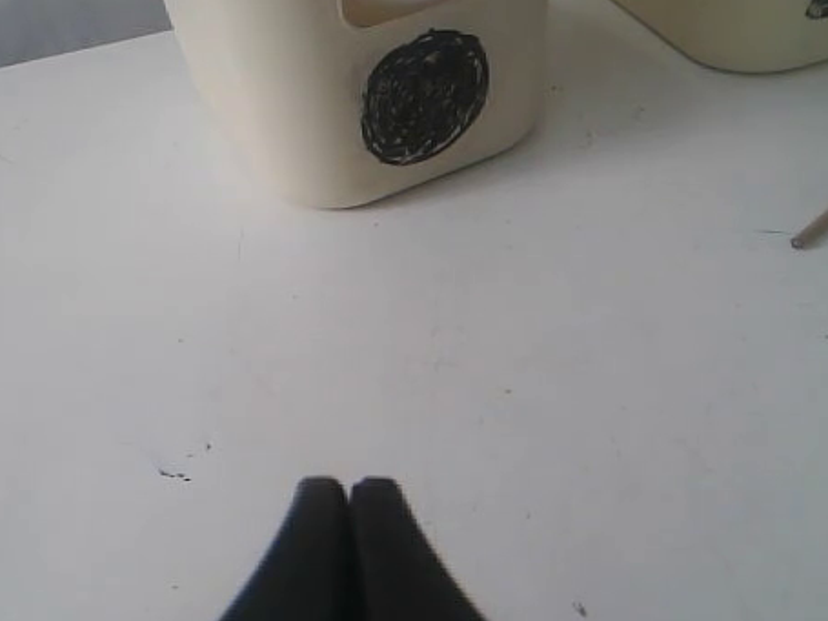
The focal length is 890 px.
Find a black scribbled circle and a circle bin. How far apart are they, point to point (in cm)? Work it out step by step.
Black scribbled circle: at (424, 93), depth ≈ 42.0 cm
Circle bin: at (364, 42), depth ≈ 39.1 cm
Difference across the image ≈ 3.3 cm
Depth difference = 42.0 − 39.1 = 2.9 cm
Total distance = √(difference across the image² + depth difference²) = √(3.3² + 2.9²) = 4.4 cm
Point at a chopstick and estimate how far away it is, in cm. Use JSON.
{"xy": [825, 224], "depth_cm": 38.2}
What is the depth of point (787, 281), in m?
0.358
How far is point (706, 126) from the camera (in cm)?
45.8
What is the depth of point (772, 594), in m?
0.255
